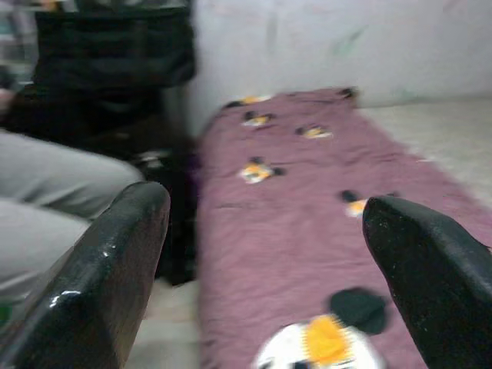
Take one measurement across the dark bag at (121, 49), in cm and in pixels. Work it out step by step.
Real size ≈ 45.3 cm
Edge pixels: (39, 53), (192, 47)
Size in pixels = √((192 − 39)² + (53 − 47)²) = 153 px
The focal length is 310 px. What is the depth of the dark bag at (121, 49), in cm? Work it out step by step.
Depth = focal length × real size / size in pixels = 310 × 45.3 / 153 = 91.8 cm
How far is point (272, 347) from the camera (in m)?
0.467
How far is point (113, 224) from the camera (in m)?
0.070
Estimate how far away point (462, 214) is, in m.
0.704
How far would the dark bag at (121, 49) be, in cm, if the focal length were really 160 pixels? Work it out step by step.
Depth = focal length × real size / size in pixels = 160 × 45.3 / 153 = 47.4 cm
